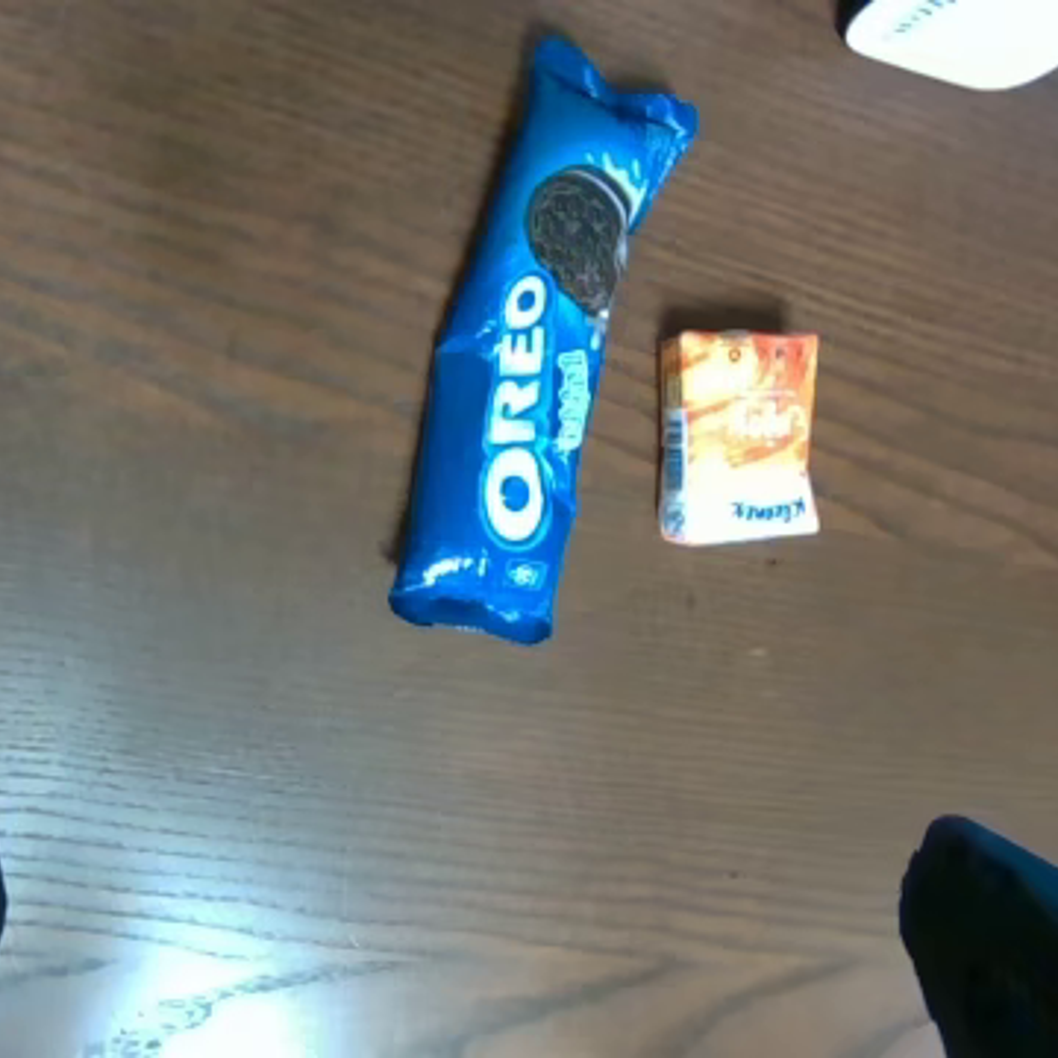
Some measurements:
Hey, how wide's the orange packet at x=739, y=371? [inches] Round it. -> 2 inches
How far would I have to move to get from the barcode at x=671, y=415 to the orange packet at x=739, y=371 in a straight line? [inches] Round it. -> 1 inch or so.
